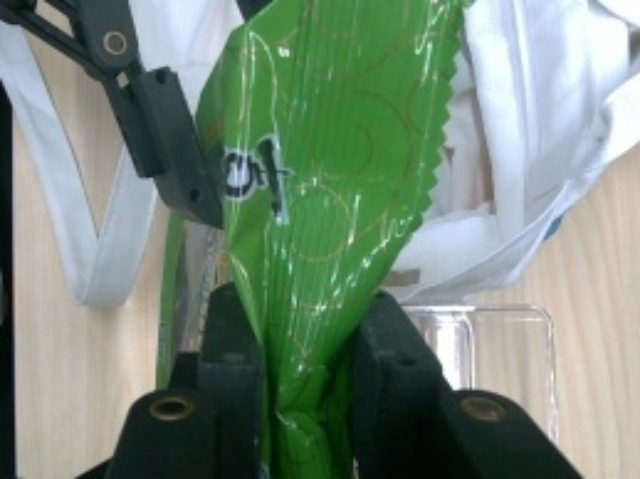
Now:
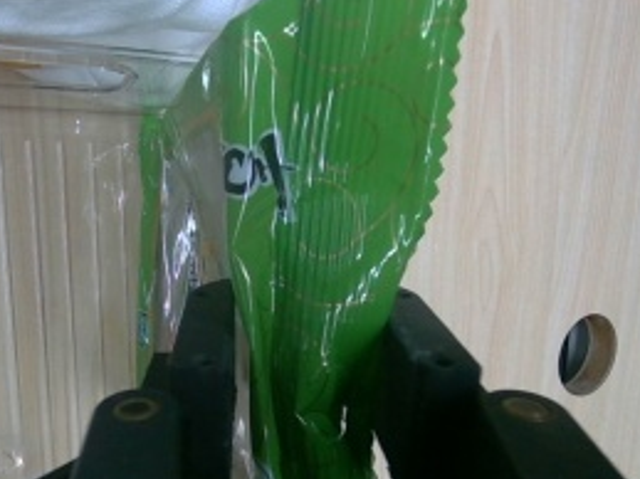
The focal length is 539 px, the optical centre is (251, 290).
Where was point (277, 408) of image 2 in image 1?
moved
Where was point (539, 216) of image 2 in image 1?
out of view
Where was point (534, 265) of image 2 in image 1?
out of view
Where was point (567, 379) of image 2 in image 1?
out of view
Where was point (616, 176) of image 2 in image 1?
out of view
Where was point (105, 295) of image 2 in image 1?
hidden
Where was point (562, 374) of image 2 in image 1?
out of view
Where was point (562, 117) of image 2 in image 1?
out of view
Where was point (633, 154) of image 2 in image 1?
out of view
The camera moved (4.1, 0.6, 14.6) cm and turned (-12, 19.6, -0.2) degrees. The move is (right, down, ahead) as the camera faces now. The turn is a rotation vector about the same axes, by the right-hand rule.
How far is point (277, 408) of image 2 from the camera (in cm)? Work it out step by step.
In image 1: it moved, so can't triangulate
Depth by eye ≈ 8.8 cm
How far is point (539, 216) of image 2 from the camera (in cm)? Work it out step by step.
In image 1: out of view, so can't triangulate
Depth by eye ≈ 28.2 cm
